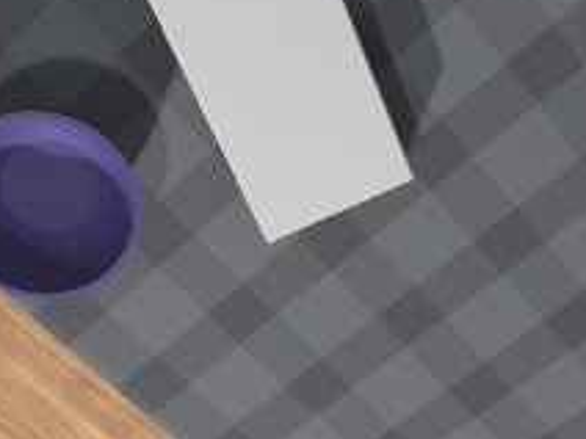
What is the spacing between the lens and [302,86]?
0.35 m

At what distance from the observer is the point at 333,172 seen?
365mm

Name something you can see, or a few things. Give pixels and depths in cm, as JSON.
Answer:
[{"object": "bowl", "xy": [40, 205], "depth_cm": 37.5}, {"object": "box", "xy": [272, 53], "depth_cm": 34.4}]

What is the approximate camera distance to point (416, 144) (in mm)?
389

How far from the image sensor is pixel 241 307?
0.41 metres

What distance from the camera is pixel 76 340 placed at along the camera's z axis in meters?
0.41

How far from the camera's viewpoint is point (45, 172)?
369mm
